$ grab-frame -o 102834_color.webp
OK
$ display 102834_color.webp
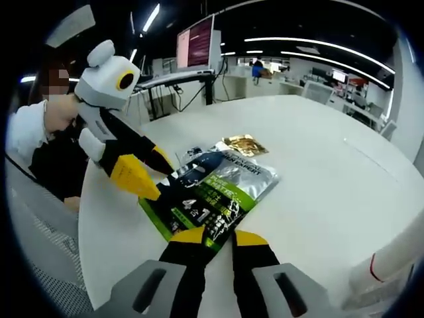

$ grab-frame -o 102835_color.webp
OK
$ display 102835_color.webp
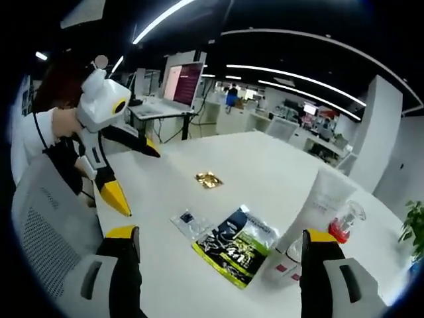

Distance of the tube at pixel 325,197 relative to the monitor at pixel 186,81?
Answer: As the crow flies, the monitor at pixel 186,81 to the tube at pixel 325,197 is 70.8 centimeters.
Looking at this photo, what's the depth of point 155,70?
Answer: In this image, the depth of point 155,70 is roughly 352.2 centimeters.
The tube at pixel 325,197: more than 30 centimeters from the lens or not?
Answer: no
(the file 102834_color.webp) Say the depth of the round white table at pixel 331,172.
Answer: The image puts the round white table at pixel 331,172 at a depth of 18.1 centimeters.
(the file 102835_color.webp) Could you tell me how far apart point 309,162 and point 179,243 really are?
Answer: The Euclidean distance from point 309,162 to point 179,243 measures 84.4 centimeters.
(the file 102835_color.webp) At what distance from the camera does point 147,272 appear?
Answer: Measured from the camera, point 147,272 is 14.6 centimeters away.
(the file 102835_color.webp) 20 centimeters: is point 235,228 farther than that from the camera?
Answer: yes
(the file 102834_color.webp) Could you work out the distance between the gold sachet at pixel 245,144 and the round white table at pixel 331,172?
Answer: As the crow flies, the gold sachet at pixel 245,144 to the round white table at pixel 331,172 is 16.5 centimeters.
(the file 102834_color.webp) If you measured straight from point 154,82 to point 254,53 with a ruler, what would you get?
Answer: Taking depth into account, point 154,82 and point 254,53 are 548.4 centimeters apart.
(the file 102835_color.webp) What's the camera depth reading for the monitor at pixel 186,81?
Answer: Measured from the camera, the monitor at pixel 186,81 is 59.1 centimeters away.
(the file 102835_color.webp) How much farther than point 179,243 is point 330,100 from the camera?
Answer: The additional distance from the camera to point 330,100, beyond point 179,243, is 318.5 centimeters.
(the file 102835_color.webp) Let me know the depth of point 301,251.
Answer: The range from the camera to point 301,251 is 12.7 centimeters.
